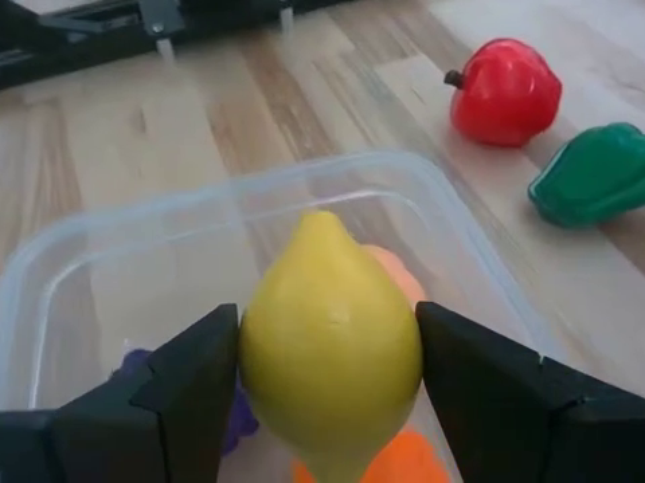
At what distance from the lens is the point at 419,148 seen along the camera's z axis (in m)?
0.282

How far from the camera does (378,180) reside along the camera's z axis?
18.2 cm

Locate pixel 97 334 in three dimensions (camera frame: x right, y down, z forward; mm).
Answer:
(-112, 46, 207)

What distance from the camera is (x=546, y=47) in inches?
13.56

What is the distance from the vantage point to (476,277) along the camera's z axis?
0.496 feet

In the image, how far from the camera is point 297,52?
35.4 centimetres

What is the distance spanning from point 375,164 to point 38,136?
0.872 feet

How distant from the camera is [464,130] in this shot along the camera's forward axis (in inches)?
10.62

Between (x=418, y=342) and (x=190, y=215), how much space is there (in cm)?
10.8

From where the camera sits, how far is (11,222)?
253 mm

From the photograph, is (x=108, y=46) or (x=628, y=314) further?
(x=108, y=46)

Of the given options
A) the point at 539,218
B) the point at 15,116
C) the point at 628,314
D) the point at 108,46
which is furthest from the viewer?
the point at 108,46

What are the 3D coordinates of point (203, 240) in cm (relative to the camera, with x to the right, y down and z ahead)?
(-6.7, 0.0, 24.2)

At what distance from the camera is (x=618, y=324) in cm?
20.7

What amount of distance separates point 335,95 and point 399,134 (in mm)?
61

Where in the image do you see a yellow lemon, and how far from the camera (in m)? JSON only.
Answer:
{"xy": [328, 352], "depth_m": 0.086}

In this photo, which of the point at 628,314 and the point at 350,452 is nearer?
the point at 350,452

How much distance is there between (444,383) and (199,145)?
0.245m
